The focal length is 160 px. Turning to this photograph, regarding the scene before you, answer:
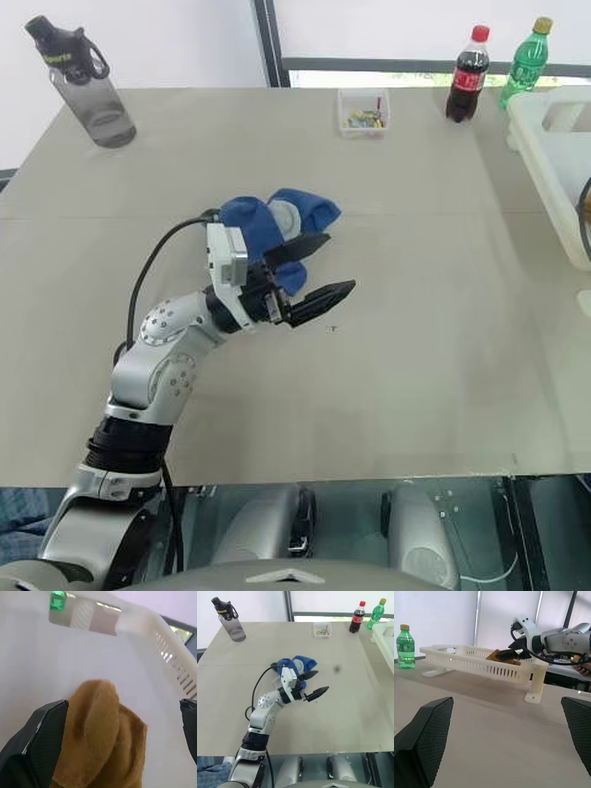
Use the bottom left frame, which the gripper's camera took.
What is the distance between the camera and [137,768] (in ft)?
0.391

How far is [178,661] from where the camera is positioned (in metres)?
0.236

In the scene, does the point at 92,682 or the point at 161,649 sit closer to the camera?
the point at 92,682

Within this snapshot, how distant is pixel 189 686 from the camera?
0.217 meters

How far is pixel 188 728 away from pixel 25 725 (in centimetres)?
8.3

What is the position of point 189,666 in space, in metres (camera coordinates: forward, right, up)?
(0.219, 0.128, 0.033)

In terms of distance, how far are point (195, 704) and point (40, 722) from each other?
7.7cm

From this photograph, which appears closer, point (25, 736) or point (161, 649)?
point (25, 736)

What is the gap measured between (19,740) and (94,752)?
57 mm

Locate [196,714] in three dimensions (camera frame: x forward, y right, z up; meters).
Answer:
(0.078, 0.049, -0.013)

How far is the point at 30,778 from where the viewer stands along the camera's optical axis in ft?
0.205

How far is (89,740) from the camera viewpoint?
11.2cm

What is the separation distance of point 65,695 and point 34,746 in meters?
0.101

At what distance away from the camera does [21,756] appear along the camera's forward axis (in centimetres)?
5.8

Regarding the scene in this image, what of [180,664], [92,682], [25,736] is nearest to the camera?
[25,736]

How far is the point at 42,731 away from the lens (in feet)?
0.223

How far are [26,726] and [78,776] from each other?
54 millimetres

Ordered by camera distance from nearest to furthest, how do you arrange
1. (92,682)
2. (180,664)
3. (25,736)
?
(25,736)
(92,682)
(180,664)

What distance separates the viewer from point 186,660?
22.4 cm

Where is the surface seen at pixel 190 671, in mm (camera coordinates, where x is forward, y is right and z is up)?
(217, 128, 26)

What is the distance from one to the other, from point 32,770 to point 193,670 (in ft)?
0.735

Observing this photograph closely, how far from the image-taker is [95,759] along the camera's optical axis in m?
0.106
